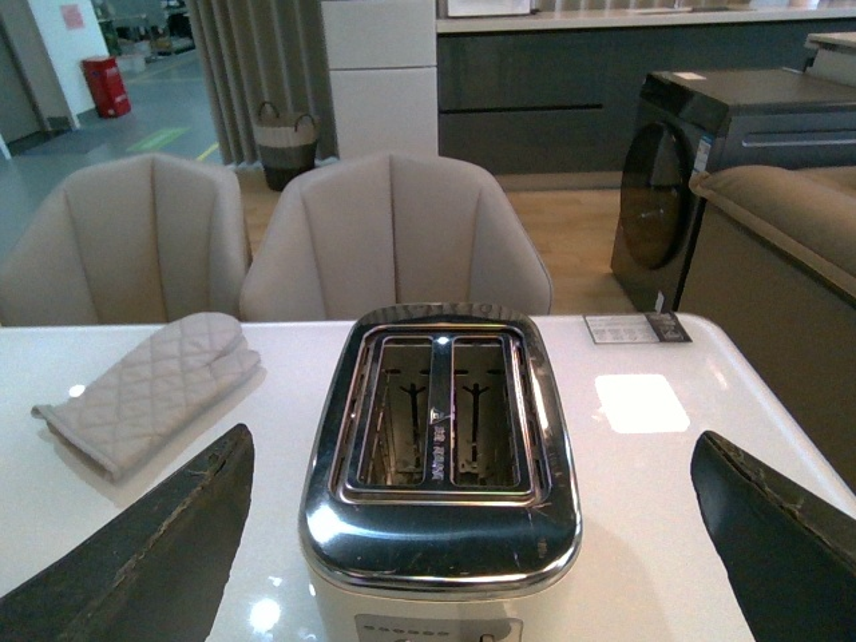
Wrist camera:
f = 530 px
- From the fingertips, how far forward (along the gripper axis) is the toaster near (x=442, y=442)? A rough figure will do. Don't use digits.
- one hundred seventy millimetres
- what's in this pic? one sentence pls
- A two-slot toaster with a shiny chrome top sits on a white table between dark gripper fingers, with a quilted oven mitt to its left.
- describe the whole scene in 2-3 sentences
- A cream toaster with a polished metal top stands on a glossy white table, with a light quilted oven mitt on the left and a small card near the back right edge. Two beige padded chairs are behind the table, and a dark front-loading machine and dark cabinets are further back. Dark gripper fingers show at the left and right edges.
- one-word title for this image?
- Toaster
